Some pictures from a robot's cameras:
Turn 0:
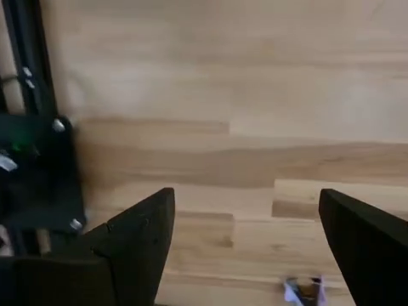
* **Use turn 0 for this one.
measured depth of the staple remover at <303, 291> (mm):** 321
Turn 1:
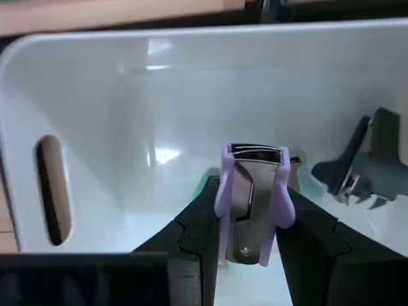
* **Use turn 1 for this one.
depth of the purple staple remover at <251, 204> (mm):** 92
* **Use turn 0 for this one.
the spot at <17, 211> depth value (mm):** 248
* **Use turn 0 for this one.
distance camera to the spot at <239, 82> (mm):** 253
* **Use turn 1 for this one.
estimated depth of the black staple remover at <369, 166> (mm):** 131
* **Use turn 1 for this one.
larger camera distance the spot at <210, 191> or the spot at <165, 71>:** spot at <165, 71>
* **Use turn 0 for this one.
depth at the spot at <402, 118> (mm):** 244
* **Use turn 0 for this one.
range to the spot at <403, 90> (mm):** 236
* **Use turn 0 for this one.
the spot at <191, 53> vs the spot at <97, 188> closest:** spot at <191, 53>
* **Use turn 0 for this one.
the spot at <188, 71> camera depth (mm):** 255
